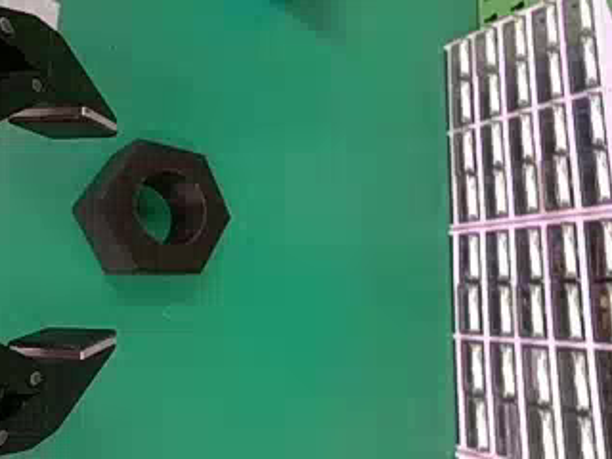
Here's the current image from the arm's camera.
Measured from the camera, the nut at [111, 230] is 248 mm away.
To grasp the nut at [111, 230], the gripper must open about 100 mm.
